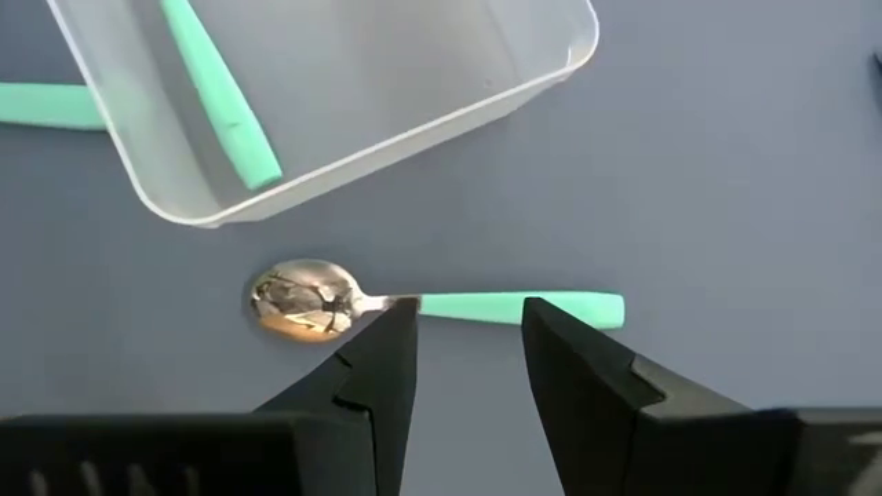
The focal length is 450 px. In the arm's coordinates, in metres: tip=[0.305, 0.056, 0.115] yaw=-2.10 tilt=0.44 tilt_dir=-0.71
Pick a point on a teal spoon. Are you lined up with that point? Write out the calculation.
Teal spoon: pixel (429, 301)
Going straight down, the gripper lands at: (439, 302)
Error right in the image: about -0.005 m
Error up in the image: about 0.001 m
Image right, in the arm's axes = (cos(yaw), sin(yaw)) = (cos(-2.10), sin(-2.10)) = (-0.505, -0.863)
Image up, in the arm's axes = (-sin(yaw), cos(yaw)) = (0.863, -0.505)
Move = error right * image right + error up * image up = -0.005 * (-0.505, -0.863) + 0.001 * (0.863, -0.505) = (0.003, 0.004) m
Target = tip + move = (0.305, 0.056) + (0.003, 0.004) = (0.308, 0.060) m
Length of the move = sqrt(0.003^2 + 0.004^2) = 0.005 m
Lined up (within 0.02 m)? 0.005 < 0.02, so yes
